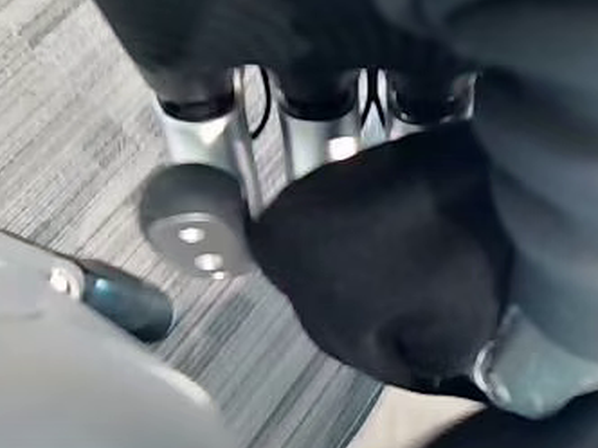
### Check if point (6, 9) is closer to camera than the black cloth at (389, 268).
No

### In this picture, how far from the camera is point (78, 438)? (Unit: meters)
About 0.086 meters

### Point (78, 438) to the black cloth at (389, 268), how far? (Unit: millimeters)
About 59 millimeters

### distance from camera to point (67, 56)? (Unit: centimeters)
About 75.8 centimeters

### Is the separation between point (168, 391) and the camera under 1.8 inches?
No

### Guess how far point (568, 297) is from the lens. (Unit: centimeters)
About 7.9 centimeters

